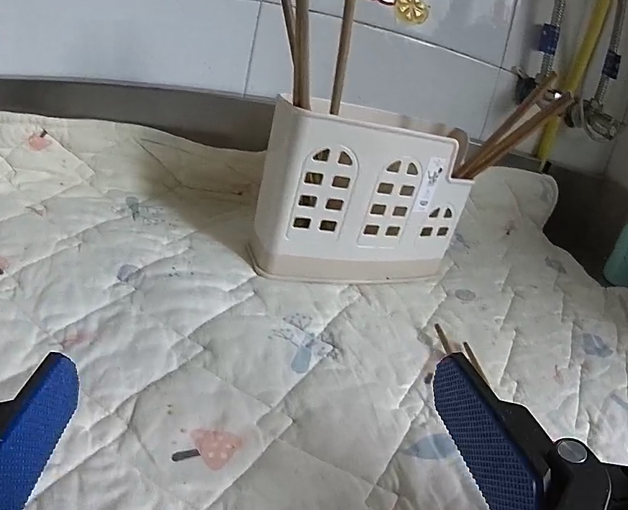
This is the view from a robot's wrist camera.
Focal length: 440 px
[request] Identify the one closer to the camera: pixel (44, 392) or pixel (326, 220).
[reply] pixel (44, 392)
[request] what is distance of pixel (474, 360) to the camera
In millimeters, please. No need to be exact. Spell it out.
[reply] three hundred thirty-four millimetres
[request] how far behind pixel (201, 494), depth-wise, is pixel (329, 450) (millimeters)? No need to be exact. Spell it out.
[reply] forty-four millimetres
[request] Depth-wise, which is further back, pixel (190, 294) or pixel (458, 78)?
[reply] pixel (458, 78)
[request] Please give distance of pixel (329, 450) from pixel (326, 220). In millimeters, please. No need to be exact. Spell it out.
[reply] one hundred eighty-five millimetres
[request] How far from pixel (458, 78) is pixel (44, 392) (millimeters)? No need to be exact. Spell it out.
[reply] five hundred sixty-eight millimetres
